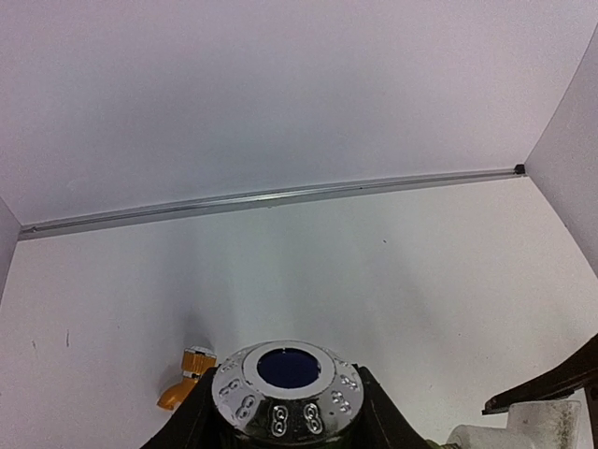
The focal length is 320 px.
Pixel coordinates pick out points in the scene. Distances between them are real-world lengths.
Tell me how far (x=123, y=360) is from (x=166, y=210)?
25.9 cm

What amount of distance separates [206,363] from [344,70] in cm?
41.0

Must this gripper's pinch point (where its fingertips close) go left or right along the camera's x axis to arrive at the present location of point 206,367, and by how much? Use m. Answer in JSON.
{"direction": "left", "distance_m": 0.094}

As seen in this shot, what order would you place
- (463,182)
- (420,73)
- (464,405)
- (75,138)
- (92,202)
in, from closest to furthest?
1. (464,405)
2. (75,138)
3. (420,73)
4. (92,202)
5. (463,182)

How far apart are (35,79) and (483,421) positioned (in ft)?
2.416

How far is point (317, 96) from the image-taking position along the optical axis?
1.419 feet

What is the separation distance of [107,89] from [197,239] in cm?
25.2

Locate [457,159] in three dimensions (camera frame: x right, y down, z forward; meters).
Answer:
(0.349, -0.124, 0.598)

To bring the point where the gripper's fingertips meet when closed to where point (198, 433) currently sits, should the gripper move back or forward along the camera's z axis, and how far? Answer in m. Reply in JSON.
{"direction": "back", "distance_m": 0.032}

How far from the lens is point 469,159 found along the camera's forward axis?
1.988 feet

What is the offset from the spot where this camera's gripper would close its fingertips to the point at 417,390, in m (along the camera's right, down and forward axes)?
(0.156, 0.161, 0.241)

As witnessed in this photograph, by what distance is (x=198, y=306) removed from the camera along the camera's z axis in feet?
1.295

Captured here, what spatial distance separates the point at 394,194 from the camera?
1.795 ft

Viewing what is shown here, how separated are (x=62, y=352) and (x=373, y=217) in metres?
0.515

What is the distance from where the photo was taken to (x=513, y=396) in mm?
99

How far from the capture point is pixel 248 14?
0.321 meters

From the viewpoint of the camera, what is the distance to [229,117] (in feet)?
1.405

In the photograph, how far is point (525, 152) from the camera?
24.80 inches

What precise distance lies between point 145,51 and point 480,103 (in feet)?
1.813

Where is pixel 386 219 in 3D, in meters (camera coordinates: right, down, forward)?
(0.157, 0.001, 0.509)

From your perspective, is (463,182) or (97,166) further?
(463,182)

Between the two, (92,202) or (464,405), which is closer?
(464,405)

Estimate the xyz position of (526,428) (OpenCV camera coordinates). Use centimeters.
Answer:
(9.1, 8.1, 8.0)

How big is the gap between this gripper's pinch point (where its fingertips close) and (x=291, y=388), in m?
0.031

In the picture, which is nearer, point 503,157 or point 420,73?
point 420,73

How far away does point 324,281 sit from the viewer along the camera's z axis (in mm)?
432

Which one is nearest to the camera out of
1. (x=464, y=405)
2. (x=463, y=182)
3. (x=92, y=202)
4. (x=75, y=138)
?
(x=464, y=405)
